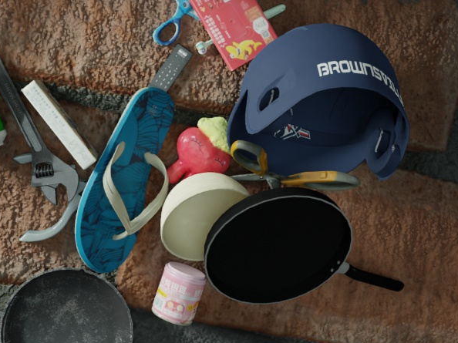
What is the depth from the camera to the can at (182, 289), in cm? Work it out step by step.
Edges: (188, 265), (169, 322)
Real span across the view ≈ 9.3 cm
Apparent span = √((188 - 169)² + (322 - 265)²) = 60 px
Focal length ≈ 710 px
Depth = focal length × real span / apparent span = 710 × 9.3 / 60 = 110.1 cm
